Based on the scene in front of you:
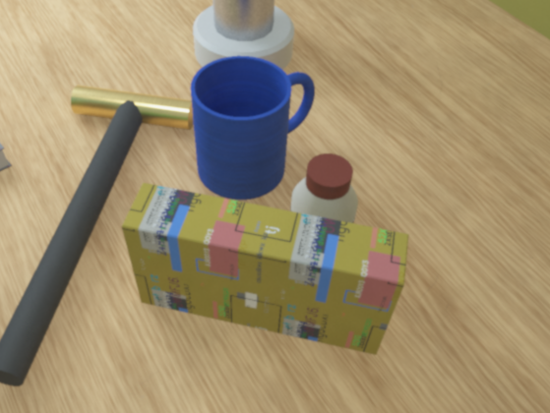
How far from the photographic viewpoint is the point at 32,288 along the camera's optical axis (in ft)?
1.293

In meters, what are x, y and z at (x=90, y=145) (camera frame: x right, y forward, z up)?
(-0.167, 0.521, 0.055)

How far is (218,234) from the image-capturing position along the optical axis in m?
0.349

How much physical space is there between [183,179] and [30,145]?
146mm

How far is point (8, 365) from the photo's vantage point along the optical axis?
1.178 ft

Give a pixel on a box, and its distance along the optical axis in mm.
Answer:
[266,266], 349 mm

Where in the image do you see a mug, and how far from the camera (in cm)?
(245,143), 43.6 cm

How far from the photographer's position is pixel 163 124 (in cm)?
52.9

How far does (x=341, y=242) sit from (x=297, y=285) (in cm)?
3.8

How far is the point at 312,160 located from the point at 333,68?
0.252 meters

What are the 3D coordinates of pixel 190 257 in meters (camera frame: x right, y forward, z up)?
(-0.052, 0.359, -0.031)

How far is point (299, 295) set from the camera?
14.37 inches

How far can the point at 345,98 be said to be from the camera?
1.891ft

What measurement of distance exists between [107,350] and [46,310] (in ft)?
0.162

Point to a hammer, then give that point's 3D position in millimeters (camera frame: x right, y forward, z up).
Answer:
(79, 219), at (-148, 435, -10)

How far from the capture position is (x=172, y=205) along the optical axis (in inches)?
14.24

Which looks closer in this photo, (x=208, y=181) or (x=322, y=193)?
(x=322, y=193)

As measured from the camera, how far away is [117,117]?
509mm
